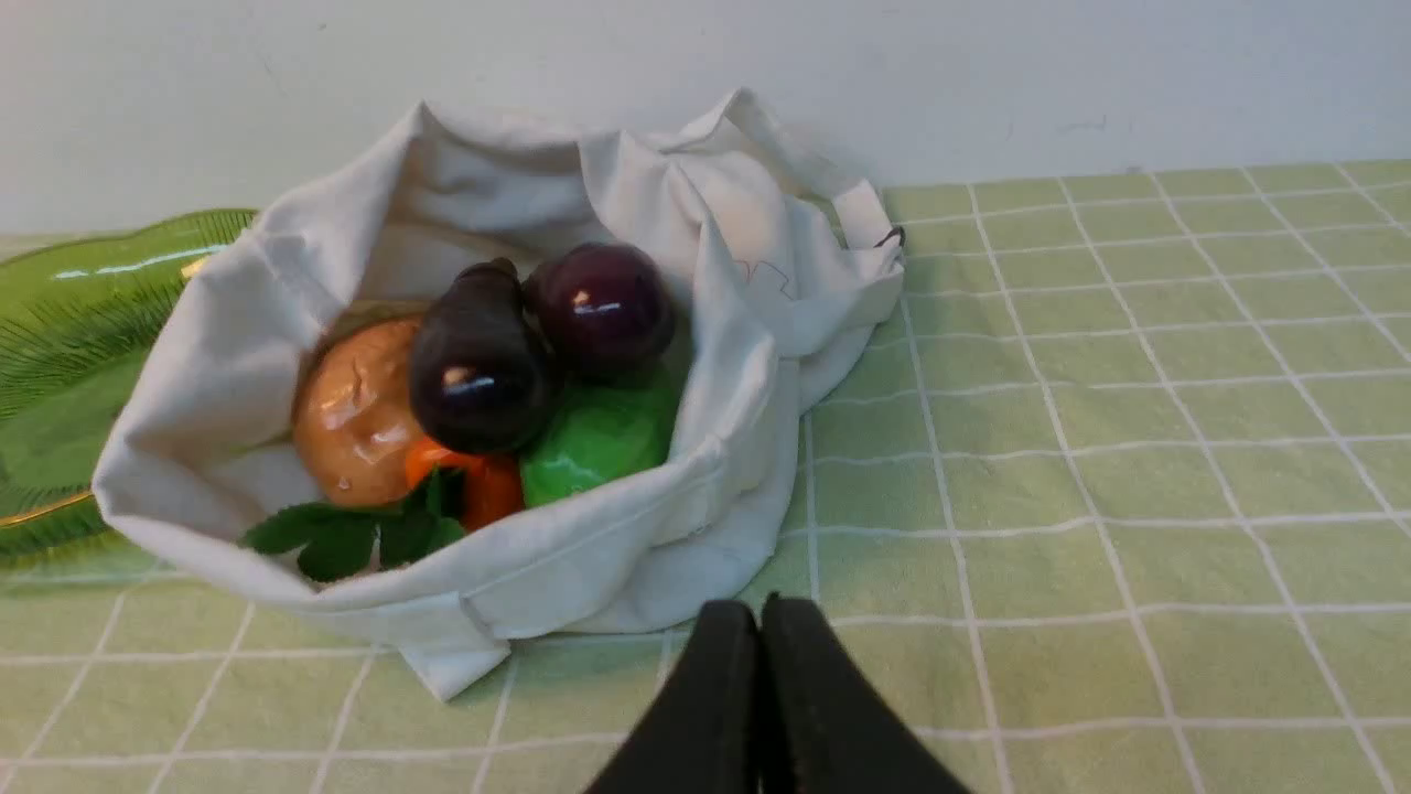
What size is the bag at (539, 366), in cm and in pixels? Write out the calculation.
Real span ≈ 20.9 cm
Edge pixels: (252, 224), (790, 491)
Apparent span = √((790 - 252)² + (491 - 224)²) = 601 px
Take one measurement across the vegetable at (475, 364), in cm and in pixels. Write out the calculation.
Real span ≈ 4.2 cm
Edge pixels: (410, 394), (537, 337)
Apparent span = √((537 - 410)² + (394 - 337)²) = 139 px
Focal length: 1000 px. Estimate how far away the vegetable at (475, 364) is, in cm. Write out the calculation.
Distance from the camera = focal length × real span / apparent span = 1000 × 4.2 / 139 = 30.2 cm
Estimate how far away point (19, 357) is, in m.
0.453
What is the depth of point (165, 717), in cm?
31.4
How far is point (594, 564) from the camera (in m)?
0.291
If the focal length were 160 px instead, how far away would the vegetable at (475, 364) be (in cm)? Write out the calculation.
Distance from the camera = focal length × real span / apparent span = 160 × 4.2 / 139 = 4.8 cm
